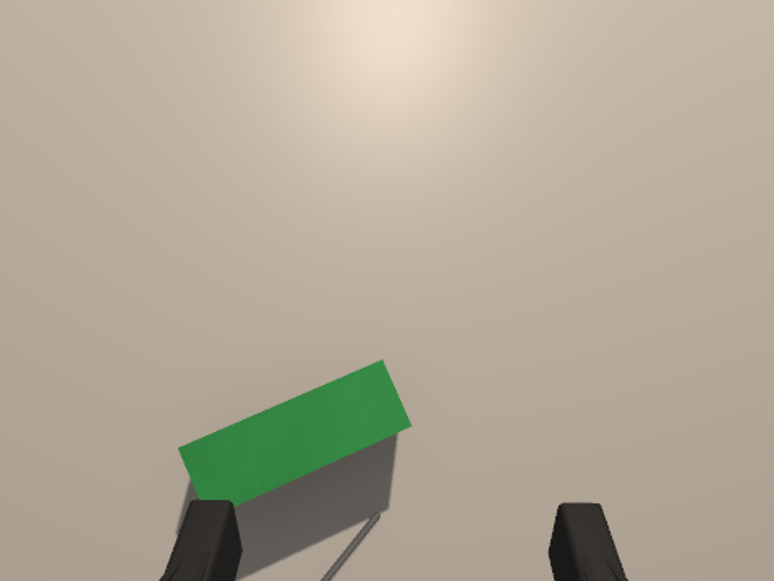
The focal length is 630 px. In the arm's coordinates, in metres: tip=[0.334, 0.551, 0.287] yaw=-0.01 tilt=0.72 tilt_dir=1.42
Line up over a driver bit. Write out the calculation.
Driver bit: at (348, 551)
Where the gripper would land if lowered straight down: (350, 467)
Offset right in the picture ≈ 0.000 m
Offset up in the picture ≈ -0.041 m
Picture right, in the arm's axes = (cos(yaw), sin(yaw)) = (cos(-0.01), sin(-0.01)) = (1.000, -0.010)
Picture up, in the arm's axes = (-sin(yaw), cos(yaw)) = (0.010, 1.000)
Move = offset right × picture right + offset up × picture up = 0.000 × (1.000, -0.010) + (-0.041) × (0.010, 1.000) = (0.000, -0.041) m
New position = tip + move = (0.334, 0.551) + (0.000, -0.041) = (0.334, 0.510) m
Distance to move = √(0.000² + (-0.041)²) = 0.041 m
Lined up to begin with (within 0.02 m)? 0.041 ≥ 0.02, so no
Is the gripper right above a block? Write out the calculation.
Block: at (295, 436)
Where the gripper would land if lowered straight down: (350, 467)
Offset right in the picture ≈ -0.026 m
Offset up in the picture ≈ 0.017 m
Picture right, in the arm's axes = (cos(yaw), sin(yaw)) = (cos(-0.01), sin(-0.01)) = (1.000, -0.010)
Picture up, in the arm's axes = (-sin(yaw), cos(yaw)) = (0.010, 1.000)
Move = offset right × picture right + offset up × picture up = -0.026 × (1.000, -0.010) + 0.017 × (0.010, 1.000) = (-0.026, 0.017) m
New position = tip + move = (0.334, 0.551) + (-0.026, 0.017) = (0.308, 0.568) m
Distance to move = √((-0.026)² + 0.017²) = 0.031 m
Lined up (within 0.02 m)? 0.031 ≥ 0.02, so no
